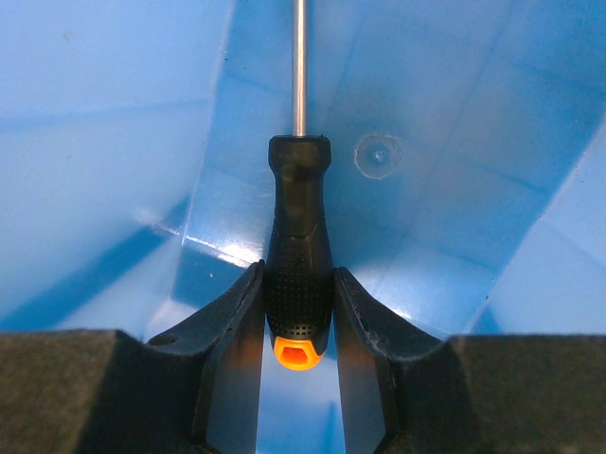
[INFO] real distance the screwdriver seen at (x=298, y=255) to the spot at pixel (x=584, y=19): 11.4 cm.
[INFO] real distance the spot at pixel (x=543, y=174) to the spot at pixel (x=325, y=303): 8.9 cm.
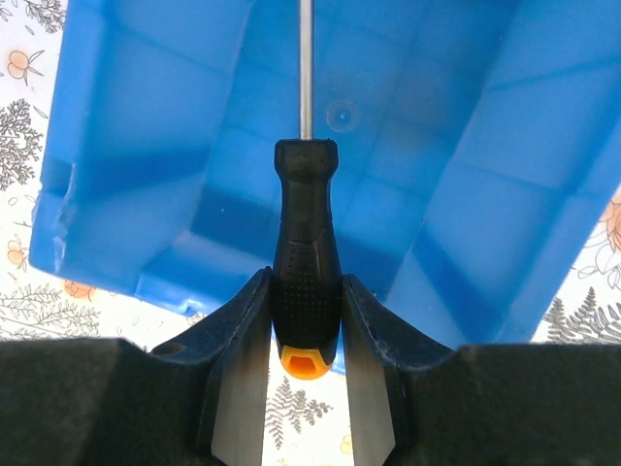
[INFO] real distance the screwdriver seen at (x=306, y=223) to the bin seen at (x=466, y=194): 8.9 cm.
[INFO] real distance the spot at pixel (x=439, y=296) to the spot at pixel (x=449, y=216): 4.2 cm.
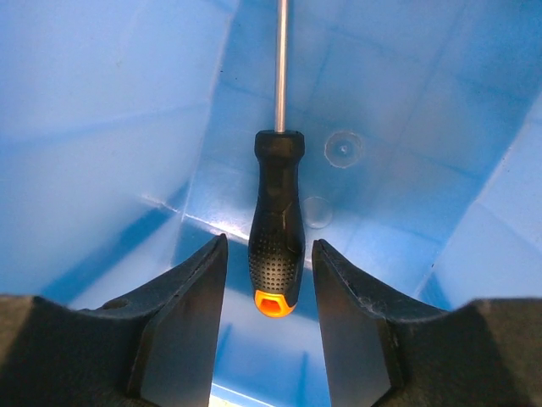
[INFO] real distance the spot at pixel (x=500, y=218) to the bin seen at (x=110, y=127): 14.3 cm.
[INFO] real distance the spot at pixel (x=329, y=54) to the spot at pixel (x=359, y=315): 10.9 cm.
